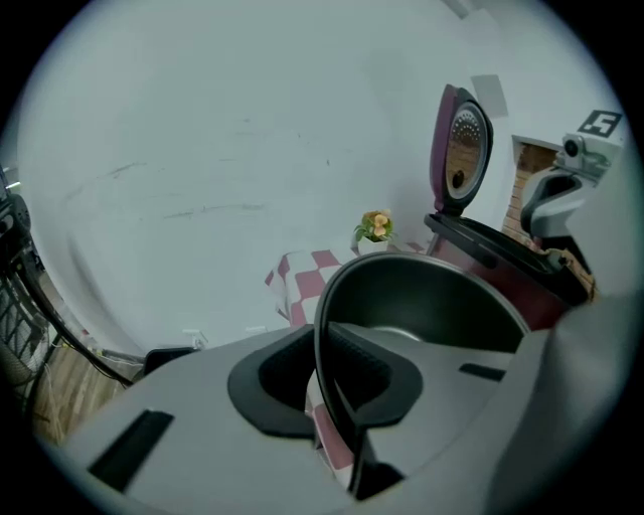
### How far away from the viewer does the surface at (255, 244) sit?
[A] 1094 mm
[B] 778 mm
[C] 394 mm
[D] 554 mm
[C]

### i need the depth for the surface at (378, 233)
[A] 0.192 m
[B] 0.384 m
[B]

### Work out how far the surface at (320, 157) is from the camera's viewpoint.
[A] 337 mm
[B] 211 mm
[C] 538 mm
[A]

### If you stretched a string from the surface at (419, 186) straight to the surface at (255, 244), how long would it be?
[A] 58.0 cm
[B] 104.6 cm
[A]

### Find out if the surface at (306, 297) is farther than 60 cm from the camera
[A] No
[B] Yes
[A]

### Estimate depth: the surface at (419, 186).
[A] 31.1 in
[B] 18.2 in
[B]

